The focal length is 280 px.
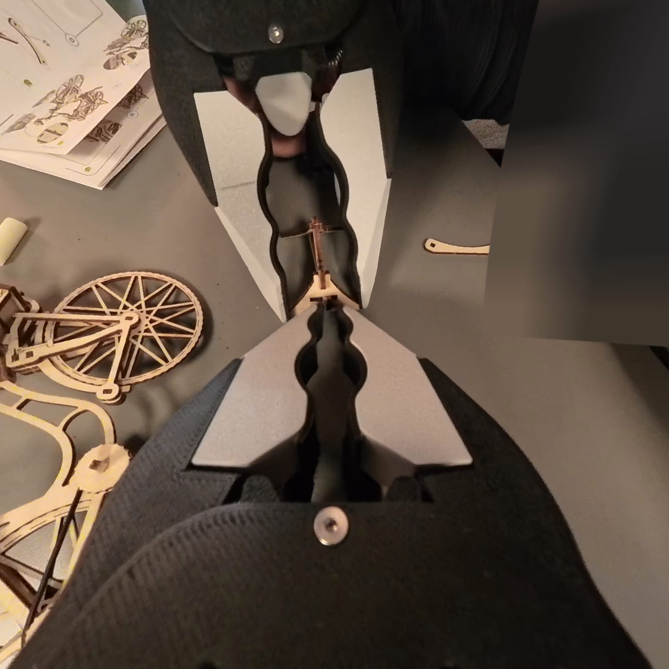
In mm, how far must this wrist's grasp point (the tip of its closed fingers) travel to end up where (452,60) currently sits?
200

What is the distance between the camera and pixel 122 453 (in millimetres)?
109

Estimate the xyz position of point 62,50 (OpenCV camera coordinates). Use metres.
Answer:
(-0.201, -0.210, 0.207)

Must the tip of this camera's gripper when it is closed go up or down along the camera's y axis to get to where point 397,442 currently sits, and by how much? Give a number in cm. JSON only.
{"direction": "down", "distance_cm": 4.2}

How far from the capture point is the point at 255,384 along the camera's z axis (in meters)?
0.085

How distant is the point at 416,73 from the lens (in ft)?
0.668

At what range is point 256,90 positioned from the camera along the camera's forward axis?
0.415 ft

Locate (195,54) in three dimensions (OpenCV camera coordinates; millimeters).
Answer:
(-52, -106, 106)

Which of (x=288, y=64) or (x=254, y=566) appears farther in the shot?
(x=288, y=64)

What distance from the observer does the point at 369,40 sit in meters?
0.111

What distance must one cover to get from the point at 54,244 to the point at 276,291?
0.143 meters

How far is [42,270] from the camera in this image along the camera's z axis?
0.529 feet

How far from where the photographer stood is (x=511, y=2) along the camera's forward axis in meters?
0.177

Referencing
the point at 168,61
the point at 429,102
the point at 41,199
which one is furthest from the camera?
the point at 429,102

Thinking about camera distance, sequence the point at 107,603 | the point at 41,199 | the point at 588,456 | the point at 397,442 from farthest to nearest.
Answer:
the point at 41,199 → the point at 588,456 → the point at 397,442 → the point at 107,603

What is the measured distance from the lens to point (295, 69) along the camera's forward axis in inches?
4.77

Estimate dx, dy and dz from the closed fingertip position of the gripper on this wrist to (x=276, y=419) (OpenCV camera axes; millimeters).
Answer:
(-16, 38, -78)

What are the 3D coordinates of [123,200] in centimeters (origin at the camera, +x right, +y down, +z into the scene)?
(-13.6, -8.7, 18.1)

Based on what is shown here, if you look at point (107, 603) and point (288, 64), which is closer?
point (107, 603)

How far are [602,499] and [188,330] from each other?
0.226 m

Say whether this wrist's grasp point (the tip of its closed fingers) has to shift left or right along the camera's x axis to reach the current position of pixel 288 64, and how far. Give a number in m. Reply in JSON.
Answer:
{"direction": "left", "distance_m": 0.020}

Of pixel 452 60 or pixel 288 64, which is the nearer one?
pixel 288 64

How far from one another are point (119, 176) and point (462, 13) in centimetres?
24.4

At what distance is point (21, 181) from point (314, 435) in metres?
0.247

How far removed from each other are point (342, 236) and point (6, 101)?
0.806 feet

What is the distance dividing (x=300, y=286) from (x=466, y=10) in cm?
20.3

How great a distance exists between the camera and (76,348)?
12.8 cm
